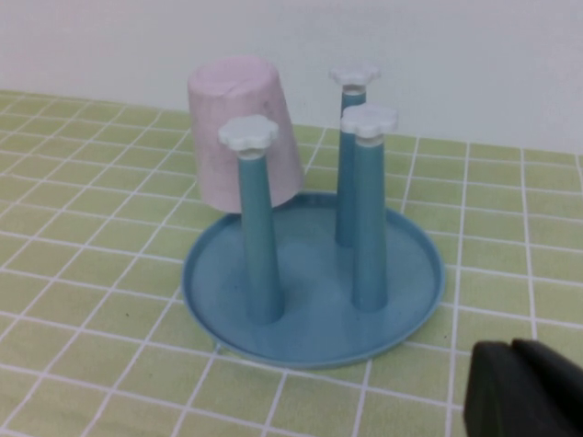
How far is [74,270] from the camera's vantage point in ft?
1.468

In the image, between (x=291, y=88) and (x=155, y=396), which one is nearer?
(x=155, y=396)

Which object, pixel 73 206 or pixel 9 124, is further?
pixel 9 124

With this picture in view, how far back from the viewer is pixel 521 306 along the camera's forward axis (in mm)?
394

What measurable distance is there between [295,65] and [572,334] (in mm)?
371

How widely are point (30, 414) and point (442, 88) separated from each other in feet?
1.489

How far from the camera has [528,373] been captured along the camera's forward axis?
0.097 metres

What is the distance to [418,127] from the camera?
1.939 feet

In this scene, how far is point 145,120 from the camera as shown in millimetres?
655

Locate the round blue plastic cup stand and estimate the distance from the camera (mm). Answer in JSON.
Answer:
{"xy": [314, 312], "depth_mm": 392}

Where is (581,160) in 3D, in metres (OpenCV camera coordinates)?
(0.280, -0.056, 0.546)

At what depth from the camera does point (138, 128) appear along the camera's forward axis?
2.102 feet

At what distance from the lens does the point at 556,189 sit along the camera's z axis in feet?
1.667

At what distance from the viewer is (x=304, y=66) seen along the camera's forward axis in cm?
58.9

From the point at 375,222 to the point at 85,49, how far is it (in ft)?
1.568

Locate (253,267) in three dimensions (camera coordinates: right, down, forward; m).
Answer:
(-0.025, 0.032, 0.360)

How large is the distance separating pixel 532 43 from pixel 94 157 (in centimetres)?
44.4

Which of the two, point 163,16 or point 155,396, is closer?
point 155,396
